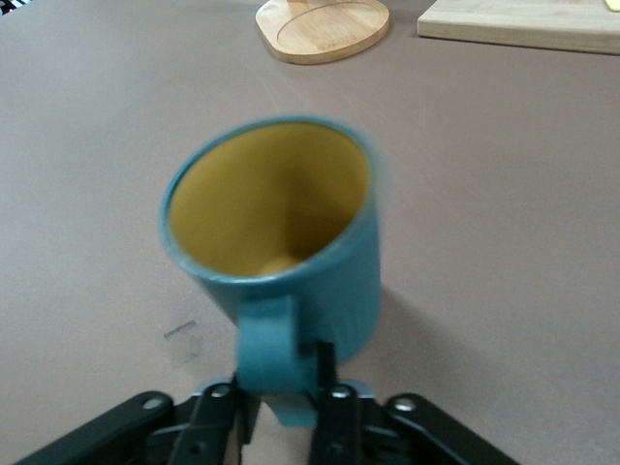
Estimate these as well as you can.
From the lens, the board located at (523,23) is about 12.9in away.
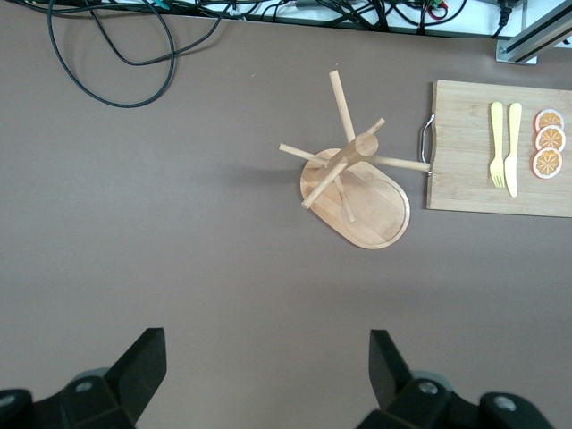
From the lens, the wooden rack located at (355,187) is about 25.0in away.
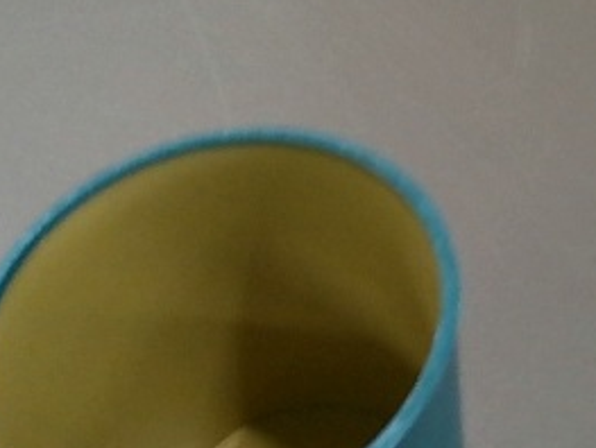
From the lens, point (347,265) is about 7.3in away.
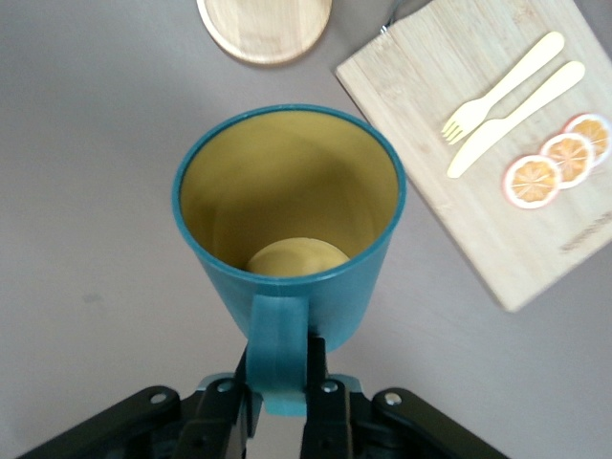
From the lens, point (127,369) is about 16.4in away.
